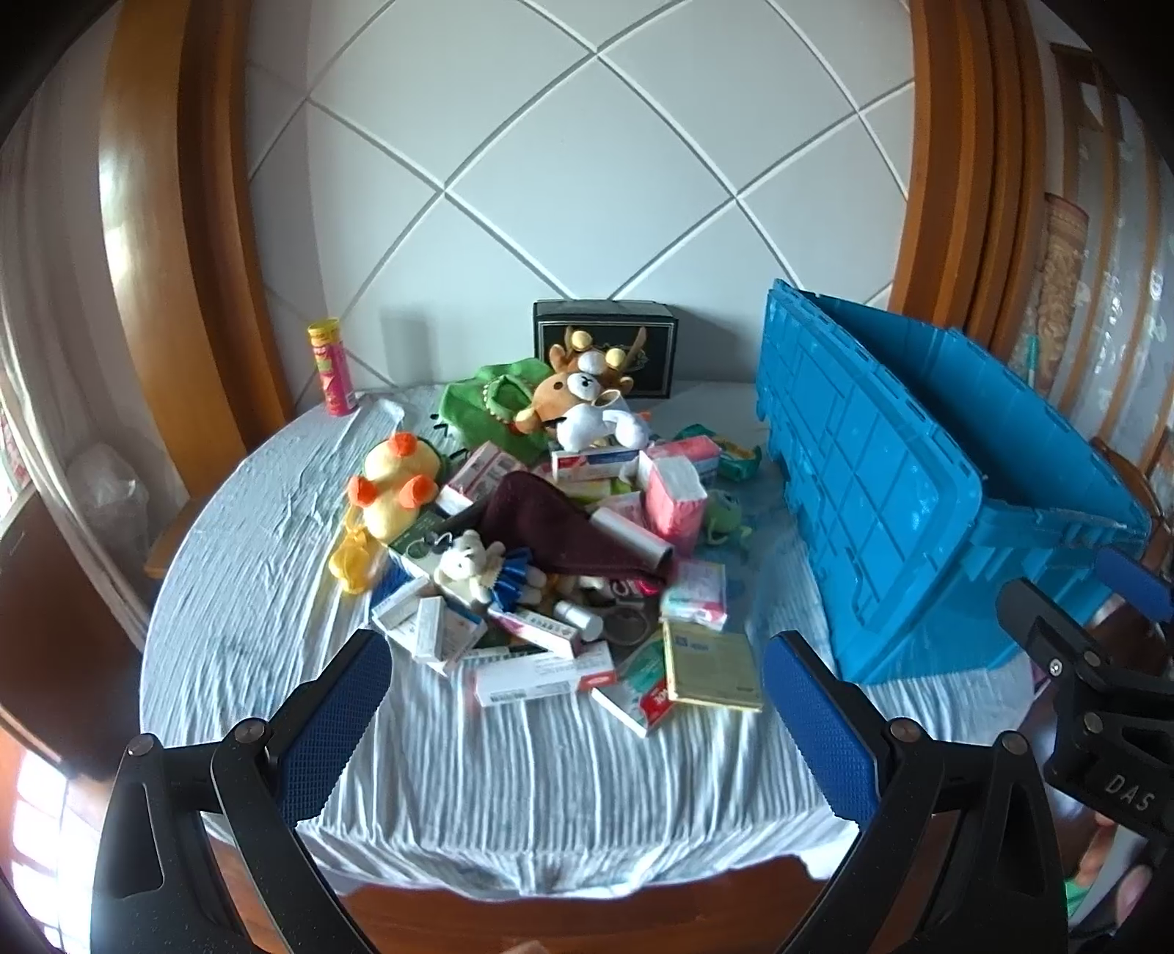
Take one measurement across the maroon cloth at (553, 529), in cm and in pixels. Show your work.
Real size ≈ 21.4 cm
Edge pixels: (489, 500), (664, 579)
Size in pixels = √((664 - 489)² + (579 - 500)²) = 192 px
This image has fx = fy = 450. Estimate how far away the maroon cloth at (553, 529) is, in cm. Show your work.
Distance = focal length · real size / size in pixels = 450 · 21.4 / 192 = 50.2 cm
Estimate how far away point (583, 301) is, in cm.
86.5
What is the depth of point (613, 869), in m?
0.340
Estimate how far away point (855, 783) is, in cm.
6.2
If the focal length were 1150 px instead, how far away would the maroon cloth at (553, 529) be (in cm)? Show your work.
Distance = focal length · real size / size in pixels = 1150 · 21.4 / 192 = 128.2 cm
